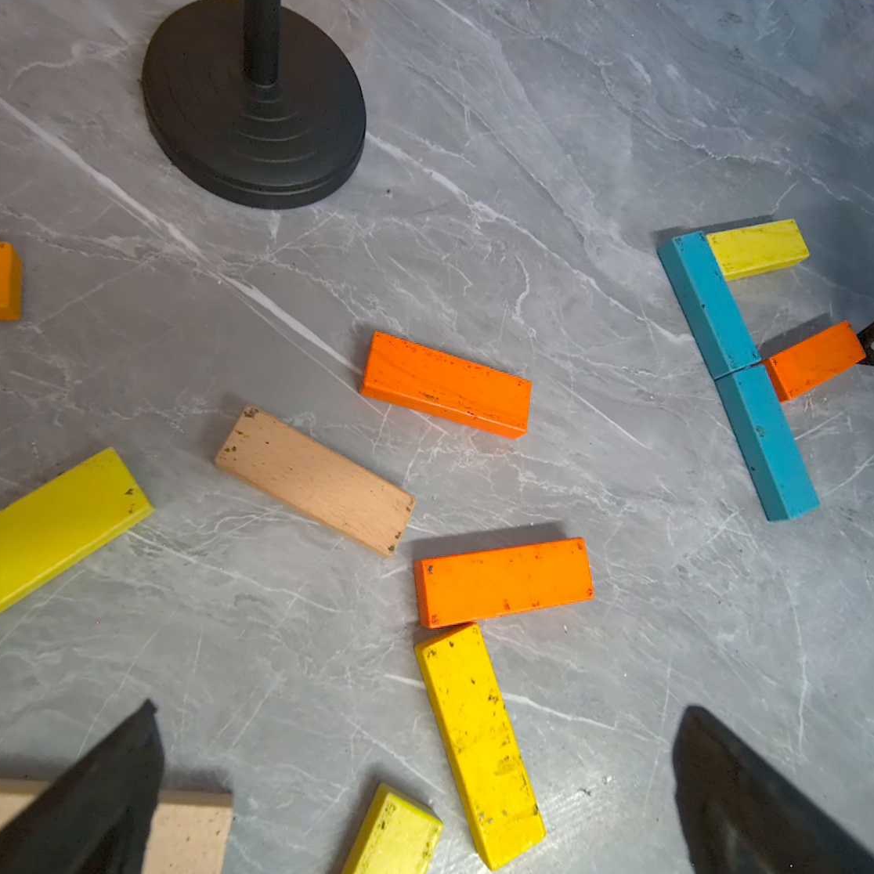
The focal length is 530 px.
Query: Kindly provide the distance between the orange bar at pixel (828, 355) and the orange block at pixel (416, 377). (in m)
Result: 0.298 metres
Query: the orange block at pixel (416, 377), width
(in m)
Result: 0.031 metres
Query: Give me a length estimate for the orange block at pixel (416, 377). (in m)
Result: 0.087 metres
Query: Which is nearer to the camera, would you say: the orange bar at pixel (828, 355) or the orange block at pixel (416, 377)?
Result: the orange block
